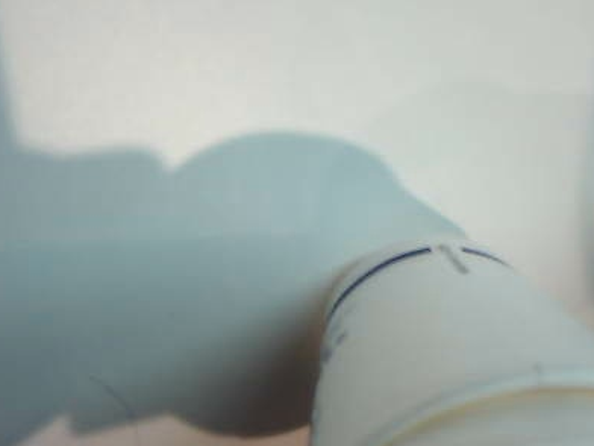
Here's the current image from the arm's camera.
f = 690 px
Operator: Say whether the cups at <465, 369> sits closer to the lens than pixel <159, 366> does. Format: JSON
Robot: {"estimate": true}
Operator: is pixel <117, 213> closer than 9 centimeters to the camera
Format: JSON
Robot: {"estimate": false}
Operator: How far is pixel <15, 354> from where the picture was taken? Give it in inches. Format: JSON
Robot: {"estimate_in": 6.2}
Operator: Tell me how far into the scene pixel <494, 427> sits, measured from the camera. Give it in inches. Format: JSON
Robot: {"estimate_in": 3.3}
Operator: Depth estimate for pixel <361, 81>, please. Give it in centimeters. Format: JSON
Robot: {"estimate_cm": 16.4}
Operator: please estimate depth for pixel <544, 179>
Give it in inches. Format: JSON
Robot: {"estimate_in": 7.4}
